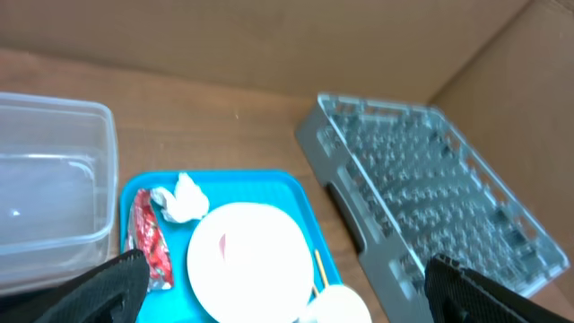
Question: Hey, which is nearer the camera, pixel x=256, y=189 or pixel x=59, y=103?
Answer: pixel x=59, y=103

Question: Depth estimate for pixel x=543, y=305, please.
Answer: 0.675 m

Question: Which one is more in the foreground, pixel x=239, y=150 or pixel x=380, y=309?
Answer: pixel x=380, y=309

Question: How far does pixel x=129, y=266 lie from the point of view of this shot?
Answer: 0.084 m

